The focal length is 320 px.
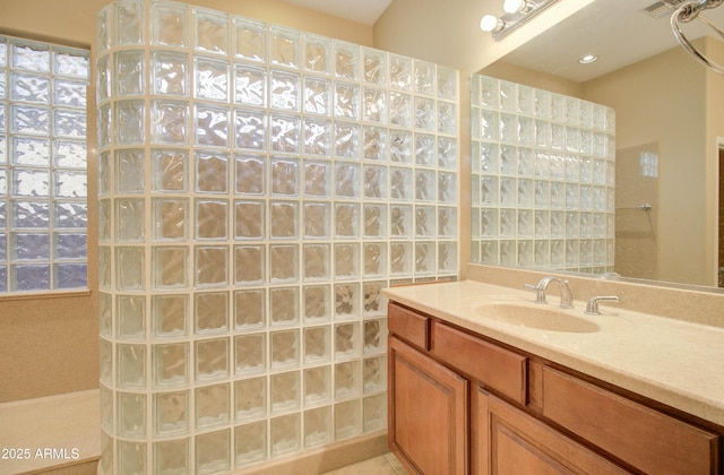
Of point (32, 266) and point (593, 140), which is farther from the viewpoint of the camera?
point (32, 266)

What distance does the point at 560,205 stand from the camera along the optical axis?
1530 mm

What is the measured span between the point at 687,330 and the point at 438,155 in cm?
124

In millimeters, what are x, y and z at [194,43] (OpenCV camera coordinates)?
(-673, -777, 1288)

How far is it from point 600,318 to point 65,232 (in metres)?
3.00

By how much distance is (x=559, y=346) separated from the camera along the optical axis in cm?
76

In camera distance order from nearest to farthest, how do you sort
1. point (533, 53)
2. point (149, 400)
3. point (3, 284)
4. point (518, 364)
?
1. point (518, 364)
2. point (149, 400)
3. point (533, 53)
4. point (3, 284)

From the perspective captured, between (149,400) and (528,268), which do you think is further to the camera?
(528,268)

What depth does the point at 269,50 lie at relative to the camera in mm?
1410

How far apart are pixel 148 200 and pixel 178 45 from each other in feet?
2.05

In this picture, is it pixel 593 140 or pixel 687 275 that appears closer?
pixel 687 275

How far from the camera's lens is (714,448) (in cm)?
52

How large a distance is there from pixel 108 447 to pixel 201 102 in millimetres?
1450

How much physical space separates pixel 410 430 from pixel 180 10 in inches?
77.1

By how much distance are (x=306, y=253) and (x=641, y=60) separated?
58.4 inches

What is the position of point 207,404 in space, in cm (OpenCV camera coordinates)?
(-65, 70, 136)

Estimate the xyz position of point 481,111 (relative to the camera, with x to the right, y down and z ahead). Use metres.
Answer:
(0.65, -0.69, 1.76)

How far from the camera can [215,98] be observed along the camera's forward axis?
1.33 meters

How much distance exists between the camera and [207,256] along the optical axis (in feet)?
4.36

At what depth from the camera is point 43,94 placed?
2.13m

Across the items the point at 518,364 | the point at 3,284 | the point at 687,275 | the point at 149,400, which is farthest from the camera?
the point at 3,284

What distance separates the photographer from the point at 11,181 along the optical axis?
2.04m

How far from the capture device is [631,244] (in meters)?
1.18
